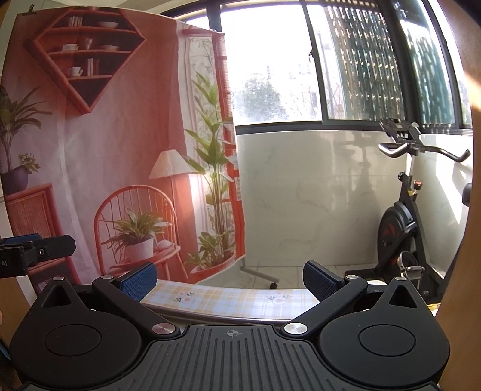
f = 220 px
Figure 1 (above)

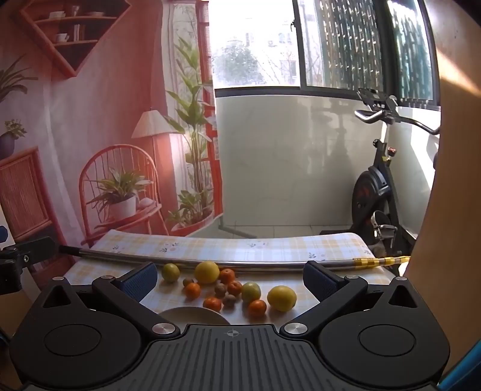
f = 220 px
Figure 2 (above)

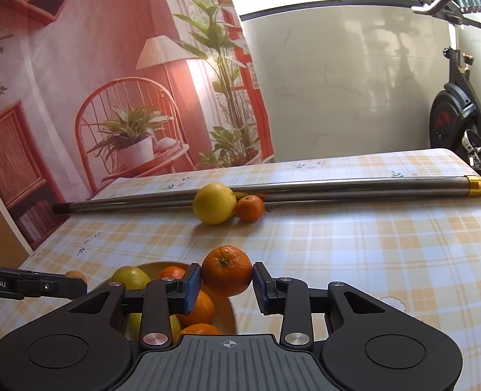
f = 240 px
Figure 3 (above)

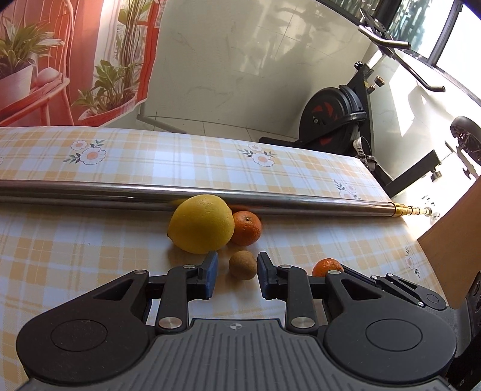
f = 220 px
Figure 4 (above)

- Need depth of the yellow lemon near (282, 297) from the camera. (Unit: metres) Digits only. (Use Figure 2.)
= 0.422
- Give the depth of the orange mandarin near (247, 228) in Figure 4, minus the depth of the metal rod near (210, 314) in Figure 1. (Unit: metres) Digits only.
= -0.293
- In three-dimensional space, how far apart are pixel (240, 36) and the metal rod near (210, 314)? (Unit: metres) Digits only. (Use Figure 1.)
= 1.798
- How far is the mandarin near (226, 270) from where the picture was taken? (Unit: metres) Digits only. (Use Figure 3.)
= 0.130
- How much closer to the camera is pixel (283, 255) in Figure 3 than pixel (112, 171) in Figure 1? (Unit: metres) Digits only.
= 0.554
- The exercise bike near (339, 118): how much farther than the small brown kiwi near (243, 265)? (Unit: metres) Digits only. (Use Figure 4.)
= 0.786
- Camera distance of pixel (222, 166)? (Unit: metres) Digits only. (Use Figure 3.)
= 1.118
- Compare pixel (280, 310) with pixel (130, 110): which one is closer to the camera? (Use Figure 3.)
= pixel (280, 310)
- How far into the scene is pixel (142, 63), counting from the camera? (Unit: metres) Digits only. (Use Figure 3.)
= 0.749
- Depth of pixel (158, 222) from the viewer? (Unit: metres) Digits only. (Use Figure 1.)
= 1.002
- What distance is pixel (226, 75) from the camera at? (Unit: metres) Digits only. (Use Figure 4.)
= 1.143
